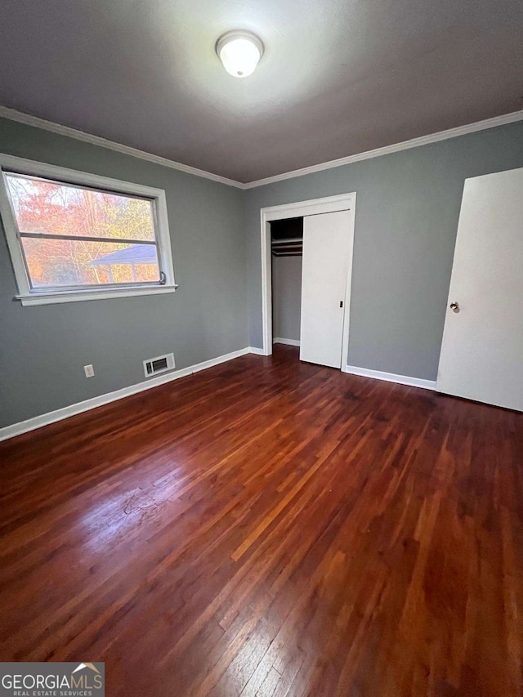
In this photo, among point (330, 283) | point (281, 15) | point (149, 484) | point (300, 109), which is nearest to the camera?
point (281, 15)

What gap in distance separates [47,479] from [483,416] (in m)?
3.61

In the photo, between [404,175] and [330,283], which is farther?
[330,283]

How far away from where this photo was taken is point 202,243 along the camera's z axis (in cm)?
365

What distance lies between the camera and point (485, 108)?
2.18 meters

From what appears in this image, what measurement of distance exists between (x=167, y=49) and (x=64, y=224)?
1692 millimetres

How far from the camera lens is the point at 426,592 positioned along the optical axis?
1167 millimetres

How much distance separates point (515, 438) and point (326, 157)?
131 inches

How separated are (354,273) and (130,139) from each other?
2.73 metres

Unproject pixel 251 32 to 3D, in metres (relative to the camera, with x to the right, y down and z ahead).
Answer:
(-0.06, -1.70, 1.47)

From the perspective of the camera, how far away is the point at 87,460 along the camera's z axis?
6.77 feet

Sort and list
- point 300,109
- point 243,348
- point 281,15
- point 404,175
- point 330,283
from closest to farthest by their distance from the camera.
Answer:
point 281,15 < point 300,109 < point 404,175 < point 330,283 < point 243,348

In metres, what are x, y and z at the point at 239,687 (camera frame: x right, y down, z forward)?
(-0.07, 1.13, 0.91)

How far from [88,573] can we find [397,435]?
2.21m

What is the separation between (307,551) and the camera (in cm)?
136

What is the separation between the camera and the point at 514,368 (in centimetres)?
254

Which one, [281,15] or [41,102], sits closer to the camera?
[281,15]

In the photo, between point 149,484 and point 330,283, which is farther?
point 330,283

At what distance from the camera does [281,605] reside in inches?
44.5

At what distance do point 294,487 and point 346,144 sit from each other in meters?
3.21

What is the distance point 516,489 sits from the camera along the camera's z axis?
1716mm

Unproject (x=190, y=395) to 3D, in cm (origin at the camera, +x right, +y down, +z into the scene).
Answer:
(-80, 54, 310)

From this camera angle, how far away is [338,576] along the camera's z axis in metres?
1.24
